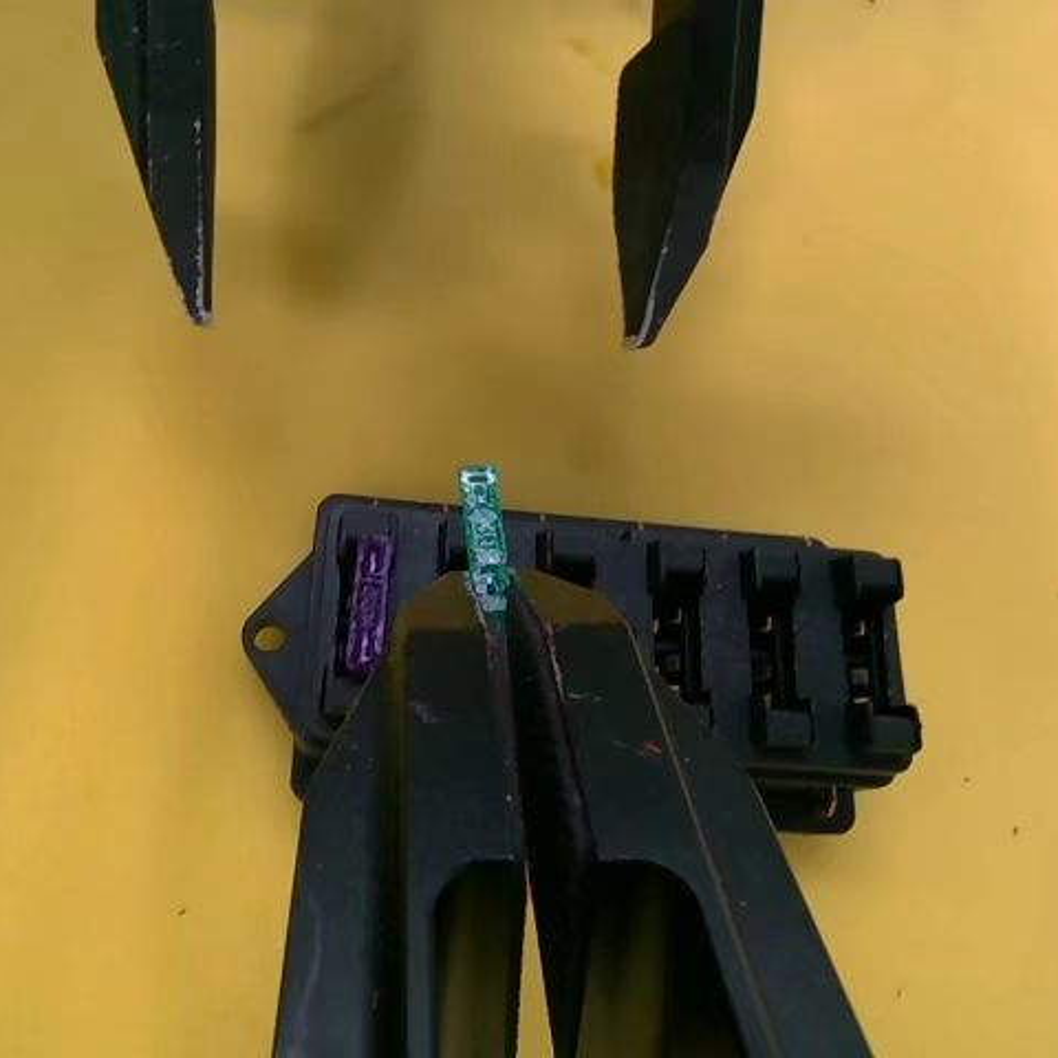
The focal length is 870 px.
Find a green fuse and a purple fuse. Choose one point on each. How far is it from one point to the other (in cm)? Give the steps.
Green fuse: at (486, 508), depth ≈ 11.5 cm
Purple fuse: at (373, 549), depth ≈ 12.4 cm
Difference in the image plane ≈ 1.6 cm
Depth difference = 12.4 - 11.5 = 0.9 cm
Distance = sqrt(difference in the image plane^2 + depth difference^2) = sqrt(1.6^2 + 0.9^2) = 1.8 cm
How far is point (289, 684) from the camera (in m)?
0.137
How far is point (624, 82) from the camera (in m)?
0.152
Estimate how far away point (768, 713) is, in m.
0.121
